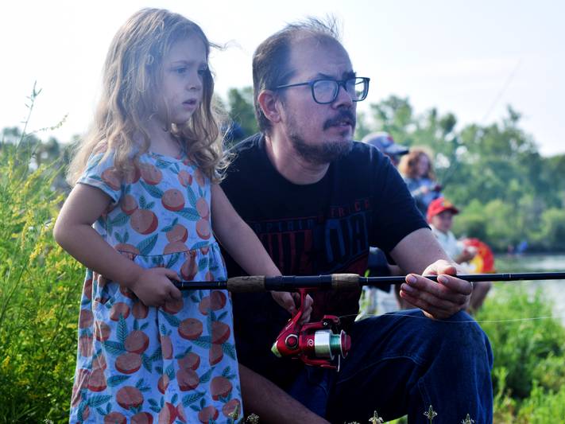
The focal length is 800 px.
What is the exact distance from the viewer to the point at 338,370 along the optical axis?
2757 millimetres

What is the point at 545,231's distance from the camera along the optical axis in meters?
35.8

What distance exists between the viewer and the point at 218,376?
243 centimetres

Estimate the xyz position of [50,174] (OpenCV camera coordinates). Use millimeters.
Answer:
(-906, -146, 3105)

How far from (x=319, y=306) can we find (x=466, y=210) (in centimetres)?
3736

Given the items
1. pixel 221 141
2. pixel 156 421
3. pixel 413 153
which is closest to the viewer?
pixel 156 421

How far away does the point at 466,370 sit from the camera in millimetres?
2471

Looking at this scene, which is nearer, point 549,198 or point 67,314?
point 67,314

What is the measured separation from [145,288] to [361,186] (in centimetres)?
108

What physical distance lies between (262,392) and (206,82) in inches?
43.0

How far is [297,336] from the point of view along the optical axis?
2.33 metres

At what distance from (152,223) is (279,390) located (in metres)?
0.76

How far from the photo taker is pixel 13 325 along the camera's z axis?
2.66m

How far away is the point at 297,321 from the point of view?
2.38 meters

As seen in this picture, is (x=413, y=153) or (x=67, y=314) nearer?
(x=67, y=314)

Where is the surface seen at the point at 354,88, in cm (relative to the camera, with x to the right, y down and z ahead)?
(27, -46, 300)

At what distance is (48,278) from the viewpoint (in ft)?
8.99

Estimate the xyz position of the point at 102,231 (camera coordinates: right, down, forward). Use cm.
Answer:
(-54, 6, 238)

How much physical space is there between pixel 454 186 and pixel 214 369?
41.6 metres

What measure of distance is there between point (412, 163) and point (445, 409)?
5.01 m

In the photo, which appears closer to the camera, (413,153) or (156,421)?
(156,421)

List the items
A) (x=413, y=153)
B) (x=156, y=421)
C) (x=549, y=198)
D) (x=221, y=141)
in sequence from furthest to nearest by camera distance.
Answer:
1. (x=549, y=198)
2. (x=413, y=153)
3. (x=221, y=141)
4. (x=156, y=421)

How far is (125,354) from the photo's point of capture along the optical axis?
2.32 m
